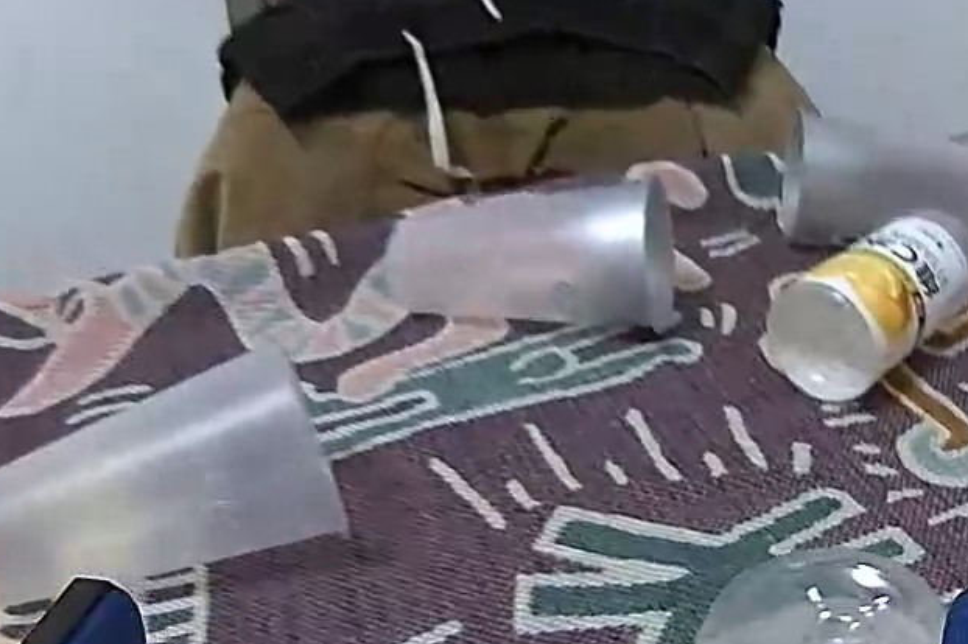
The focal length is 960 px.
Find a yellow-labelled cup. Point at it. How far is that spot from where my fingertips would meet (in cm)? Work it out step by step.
Where the fingertips would meet: at (536, 553), depth ≈ 13.1 cm
Yellow-labelled cup: at (870, 297), depth ≈ 42.1 cm
Ahead = object depth - fingertip depth = 42.1 - 13.1 = 29.0 cm
Right of the fingertips ≈ 15.2 cm
Down from the fingertips ≈ -3.8 cm
Straight-line distance = sqrt(ahead^2 + right^2 + down^2) = sqrt(29.0^2 + 15.2^2 + (-3.8)^2) = 33.0 cm
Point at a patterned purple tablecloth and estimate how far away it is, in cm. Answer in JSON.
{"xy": [529, 546], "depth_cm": 37.2}
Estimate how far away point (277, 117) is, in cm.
75.7
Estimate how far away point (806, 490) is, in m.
0.39
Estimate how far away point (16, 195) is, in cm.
161.8
